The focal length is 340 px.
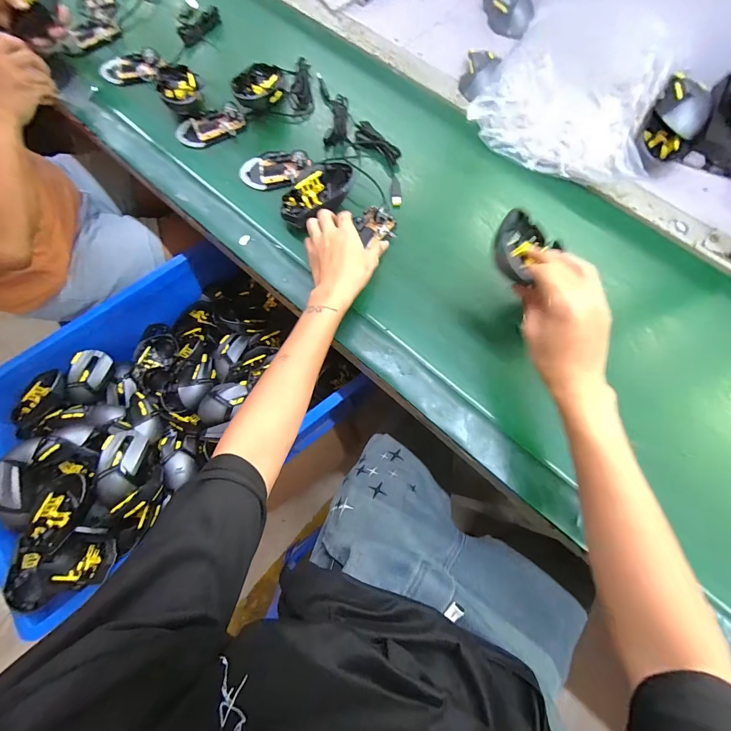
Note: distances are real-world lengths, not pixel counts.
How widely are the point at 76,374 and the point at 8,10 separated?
1.950ft

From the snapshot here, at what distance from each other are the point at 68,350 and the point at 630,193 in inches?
41.09

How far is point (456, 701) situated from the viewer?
320 millimetres

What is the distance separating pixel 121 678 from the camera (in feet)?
0.51

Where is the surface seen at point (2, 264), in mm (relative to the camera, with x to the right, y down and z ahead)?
(-533, -149, 492)

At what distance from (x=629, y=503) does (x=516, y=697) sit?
24.8 cm

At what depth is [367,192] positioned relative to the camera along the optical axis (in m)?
0.52

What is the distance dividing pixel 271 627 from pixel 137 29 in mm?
996

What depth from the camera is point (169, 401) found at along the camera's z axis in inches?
26.20

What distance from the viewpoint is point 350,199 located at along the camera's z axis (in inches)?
20.06

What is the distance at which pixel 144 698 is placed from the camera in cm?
15.5

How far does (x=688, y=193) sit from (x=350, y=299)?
562 millimetres

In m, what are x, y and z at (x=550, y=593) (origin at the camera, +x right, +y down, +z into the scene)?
(0.250, 0.309, 0.454)

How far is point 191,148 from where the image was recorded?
0.54 metres

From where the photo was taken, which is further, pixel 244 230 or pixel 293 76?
pixel 293 76

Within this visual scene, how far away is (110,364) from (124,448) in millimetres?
220

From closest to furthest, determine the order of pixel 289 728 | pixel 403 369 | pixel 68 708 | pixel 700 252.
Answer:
pixel 68 708
pixel 289 728
pixel 403 369
pixel 700 252

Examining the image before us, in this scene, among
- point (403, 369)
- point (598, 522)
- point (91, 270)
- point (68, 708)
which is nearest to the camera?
point (68, 708)

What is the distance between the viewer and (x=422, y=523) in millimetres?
485

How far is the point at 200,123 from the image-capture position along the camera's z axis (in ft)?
1.78

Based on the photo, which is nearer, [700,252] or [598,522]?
[598,522]

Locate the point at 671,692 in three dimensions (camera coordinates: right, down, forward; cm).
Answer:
(21.4, 22.9, 23.5)
